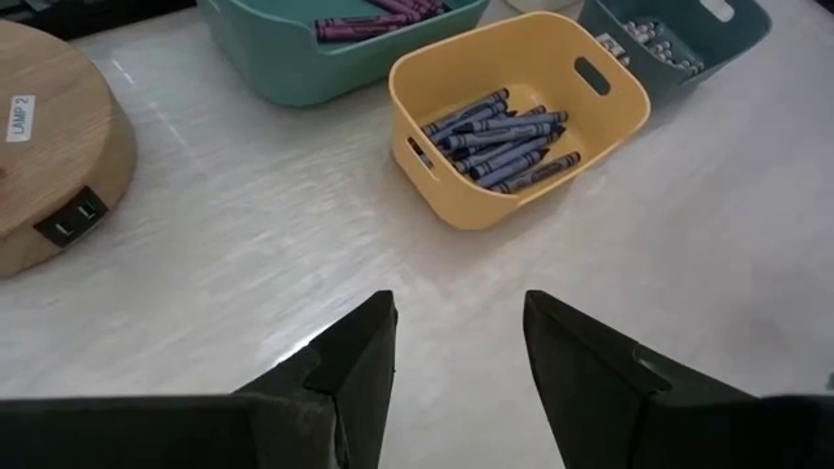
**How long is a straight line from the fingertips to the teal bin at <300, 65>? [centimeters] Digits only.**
19.4

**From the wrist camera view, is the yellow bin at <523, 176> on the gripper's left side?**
No.

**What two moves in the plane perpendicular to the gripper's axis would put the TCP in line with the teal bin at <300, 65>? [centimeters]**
left by 8.0, up by 6.6

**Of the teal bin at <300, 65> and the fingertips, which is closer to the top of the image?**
The teal bin at <300, 65>.

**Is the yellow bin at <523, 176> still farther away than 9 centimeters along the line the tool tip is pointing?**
Yes.

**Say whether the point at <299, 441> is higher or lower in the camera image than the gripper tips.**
Lower.

